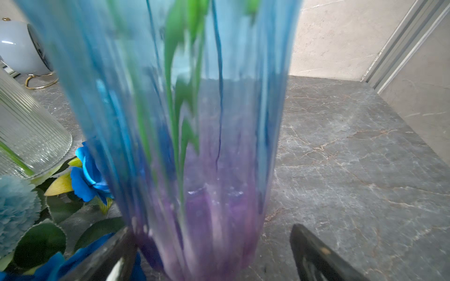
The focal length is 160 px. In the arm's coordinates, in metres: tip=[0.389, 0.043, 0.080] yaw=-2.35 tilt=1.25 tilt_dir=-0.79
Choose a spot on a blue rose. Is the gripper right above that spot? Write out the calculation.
Blue rose: at (89, 185)
Spot straight below the gripper: (215, 256)
Error right in the image: about -0.119 m
Error up in the image: about 0.043 m
Image right, in the arm's axes = (cos(yaw), sin(yaw)) = (cos(-2.35), sin(-2.35)) = (-0.703, -0.711)
Image up, in the arm's axes = (-sin(yaw), cos(yaw)) = (0.711, -0.703)
Move = error right * image right + error up * image up = -0.119 * (-0.703, -0.711) + 0.043 * (0.711, -0.703) = (0.114, 0.054) m
New position = tip + move = (0.389, 0.043) + (0.114, 0.054) = (0.503, 0.097) m
Distance to move = sqrt(0.114^2 + 0.054^2) = 0.126 m
Lined up (within 0.02 m)? 0.126 >= 0.02, so no
